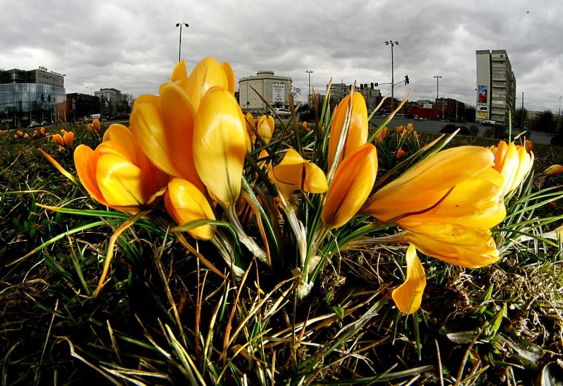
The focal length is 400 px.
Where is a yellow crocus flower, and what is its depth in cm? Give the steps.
Location: (219, 145)
Endpoints: (218, 86), (223, 207)
Size in the image = sqrt((223 - 218)^2 + (207 - 86)^2) = 121 px
Physical size: about 3.5 cm
Depth = focal length * physical size / size in the image = 400 * 3.5 / 121 = 11.6 cm
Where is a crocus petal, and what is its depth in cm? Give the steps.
Location: (428, 182)
Endpoints: (367, 213), (489, 150)
Size in the image = sqrt((489 - 367)^2 + (213 - 150)^2) = 137 px
Physical size: about 4.3 cm
Depth = focal length * physical size / size in the image = 400 * 4.3 / 137 = 12.6 cm
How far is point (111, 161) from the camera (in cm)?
12.0
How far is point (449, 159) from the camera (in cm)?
12.1
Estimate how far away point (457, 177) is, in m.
0.119
